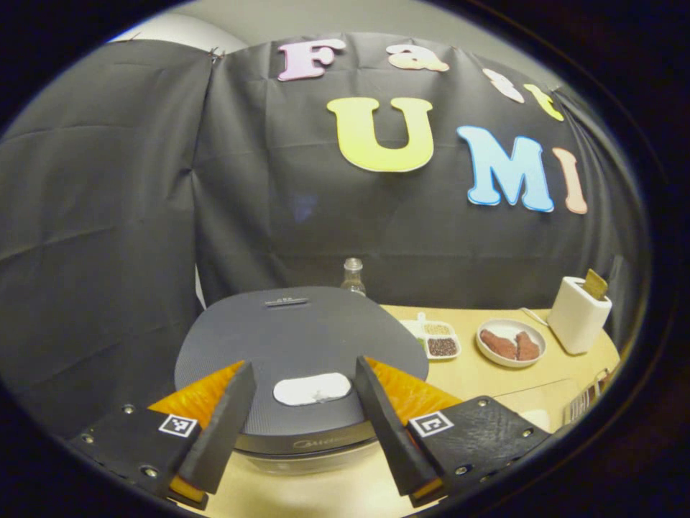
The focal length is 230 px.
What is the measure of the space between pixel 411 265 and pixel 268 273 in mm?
500

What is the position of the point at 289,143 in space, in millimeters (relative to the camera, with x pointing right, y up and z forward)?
(-172, 445, 669)

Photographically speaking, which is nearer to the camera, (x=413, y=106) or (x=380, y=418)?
(x=380, y=418)

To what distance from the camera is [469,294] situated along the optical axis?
0.71 metres

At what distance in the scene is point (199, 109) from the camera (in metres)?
0.62

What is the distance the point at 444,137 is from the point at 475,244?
1.340 ft

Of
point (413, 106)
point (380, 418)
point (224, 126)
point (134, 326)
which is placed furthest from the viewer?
point (224, 126)

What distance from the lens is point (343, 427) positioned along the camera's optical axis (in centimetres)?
10.6

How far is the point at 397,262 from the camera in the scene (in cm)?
73.0

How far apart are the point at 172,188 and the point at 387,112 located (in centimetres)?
80.5

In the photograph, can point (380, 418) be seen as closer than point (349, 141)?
Yes

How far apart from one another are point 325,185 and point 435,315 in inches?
22.12

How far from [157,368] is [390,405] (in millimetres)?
887

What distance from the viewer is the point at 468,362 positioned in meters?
0.40

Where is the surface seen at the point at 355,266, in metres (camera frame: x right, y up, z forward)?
(0.025, -0.020, 0.532)

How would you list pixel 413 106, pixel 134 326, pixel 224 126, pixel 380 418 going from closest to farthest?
pixel 380 418 < pixel 134 326 < pixel 413 106 < pixel 224 126

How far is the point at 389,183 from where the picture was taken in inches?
26.36

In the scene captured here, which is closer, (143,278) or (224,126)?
(143,278)

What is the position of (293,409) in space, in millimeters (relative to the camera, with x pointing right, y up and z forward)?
(-28, -112, 117)

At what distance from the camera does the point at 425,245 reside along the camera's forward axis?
705mm

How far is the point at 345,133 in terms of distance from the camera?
0.64m

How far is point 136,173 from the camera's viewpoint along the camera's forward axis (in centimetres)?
45.5

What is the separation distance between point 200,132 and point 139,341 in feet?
3.07
